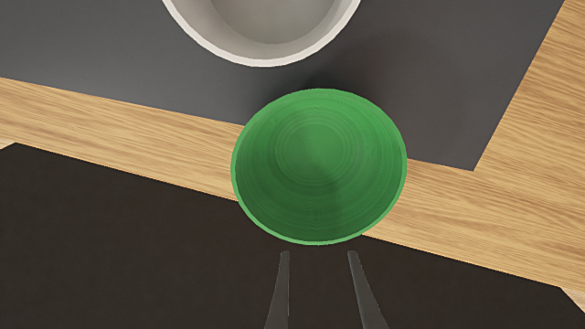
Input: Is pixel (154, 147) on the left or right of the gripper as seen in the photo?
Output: Left.
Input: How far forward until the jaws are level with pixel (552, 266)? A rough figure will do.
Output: 10 centimeters.
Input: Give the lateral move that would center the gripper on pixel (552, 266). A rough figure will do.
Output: 23 centimeters right.
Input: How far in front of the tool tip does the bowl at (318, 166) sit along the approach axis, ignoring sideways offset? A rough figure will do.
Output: 9 centimeters.
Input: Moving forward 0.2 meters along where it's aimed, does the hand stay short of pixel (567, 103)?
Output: Nope.
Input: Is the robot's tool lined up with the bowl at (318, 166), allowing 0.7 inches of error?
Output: Yep.
